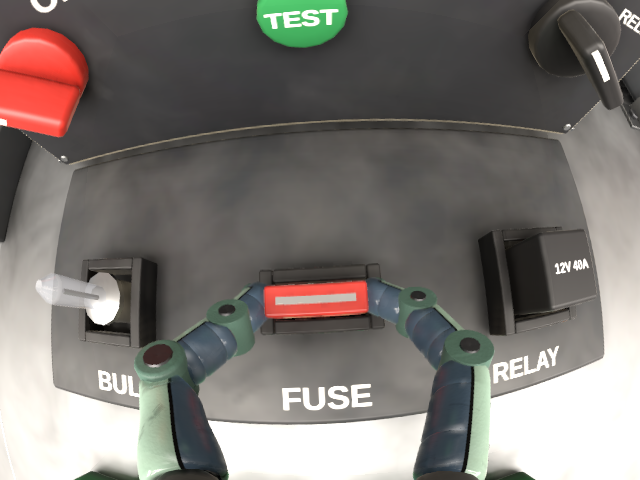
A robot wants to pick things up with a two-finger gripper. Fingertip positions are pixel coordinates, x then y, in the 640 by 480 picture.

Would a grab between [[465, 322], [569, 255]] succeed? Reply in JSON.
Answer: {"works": true}

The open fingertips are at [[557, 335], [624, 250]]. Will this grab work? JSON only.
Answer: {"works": false, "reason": "slips"}

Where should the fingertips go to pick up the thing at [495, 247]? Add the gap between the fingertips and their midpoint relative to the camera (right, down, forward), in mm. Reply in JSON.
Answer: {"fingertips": [[519, 211], [534, 351]], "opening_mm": 61, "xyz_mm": [89, 17, 105]}

